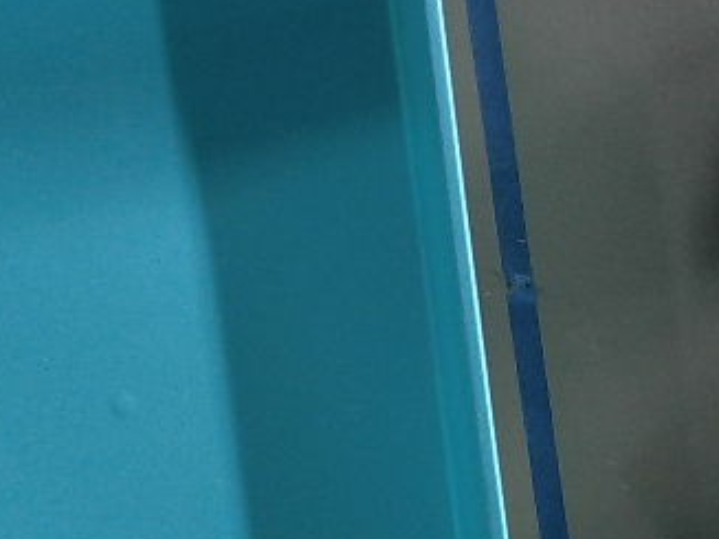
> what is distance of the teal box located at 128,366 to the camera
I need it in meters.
0.359 m
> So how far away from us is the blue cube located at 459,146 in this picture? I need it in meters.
no blue cube visible
